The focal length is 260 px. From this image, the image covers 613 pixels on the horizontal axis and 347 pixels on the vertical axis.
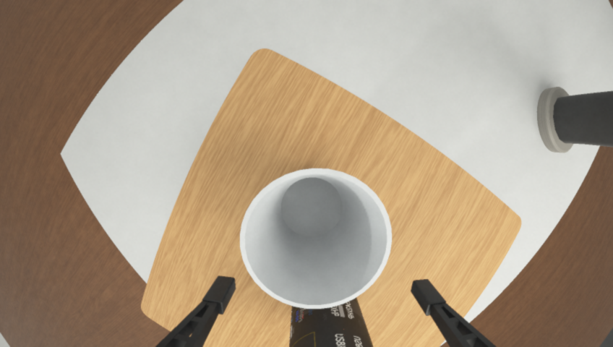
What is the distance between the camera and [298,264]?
0.189 meters

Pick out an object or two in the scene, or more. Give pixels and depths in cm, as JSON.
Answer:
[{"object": "cup", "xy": [315, 238], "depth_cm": 23.4}, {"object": "can", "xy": [329, 327], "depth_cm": 15.8}]

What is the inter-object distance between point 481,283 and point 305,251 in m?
0.240

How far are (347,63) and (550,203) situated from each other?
0.341 metres

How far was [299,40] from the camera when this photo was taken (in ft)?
0.726

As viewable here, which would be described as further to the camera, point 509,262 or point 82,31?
point 82,31

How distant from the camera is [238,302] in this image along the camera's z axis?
250mm

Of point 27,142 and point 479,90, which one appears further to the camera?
point 27,142

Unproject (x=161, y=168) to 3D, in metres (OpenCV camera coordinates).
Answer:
(-0.148, -0.005, 0.233)

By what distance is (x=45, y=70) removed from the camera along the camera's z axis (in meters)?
0.788

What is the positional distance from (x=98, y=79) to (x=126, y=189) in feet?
3.326

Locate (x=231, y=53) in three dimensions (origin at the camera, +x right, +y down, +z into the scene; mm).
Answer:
(-72, -116, 222)

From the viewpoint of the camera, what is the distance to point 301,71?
0.225 metres

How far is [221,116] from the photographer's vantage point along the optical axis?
0.748 feet

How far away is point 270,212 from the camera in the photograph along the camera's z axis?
198mm

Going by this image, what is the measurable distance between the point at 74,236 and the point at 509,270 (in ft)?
5.234

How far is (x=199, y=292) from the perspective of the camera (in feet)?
0.814
